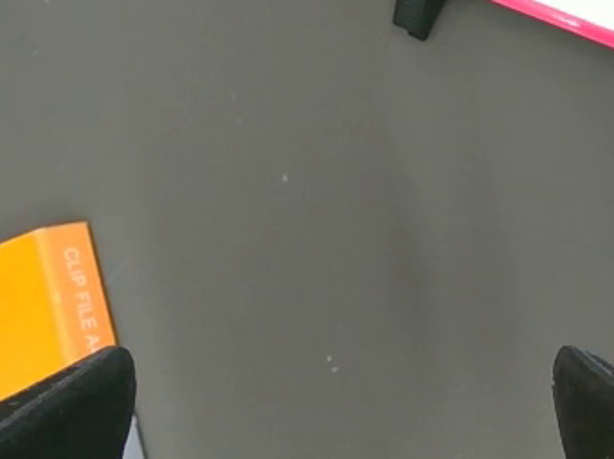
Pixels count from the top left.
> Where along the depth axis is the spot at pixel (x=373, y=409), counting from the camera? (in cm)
29.7 centimetres
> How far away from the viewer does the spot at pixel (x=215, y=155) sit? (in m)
0.334 metres
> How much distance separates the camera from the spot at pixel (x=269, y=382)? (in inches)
12.3 inches
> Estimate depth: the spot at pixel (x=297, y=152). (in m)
0.321 metres
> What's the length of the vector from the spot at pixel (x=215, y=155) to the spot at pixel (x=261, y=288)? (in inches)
2.6 inches
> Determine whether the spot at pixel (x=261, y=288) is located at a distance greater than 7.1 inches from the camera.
yes
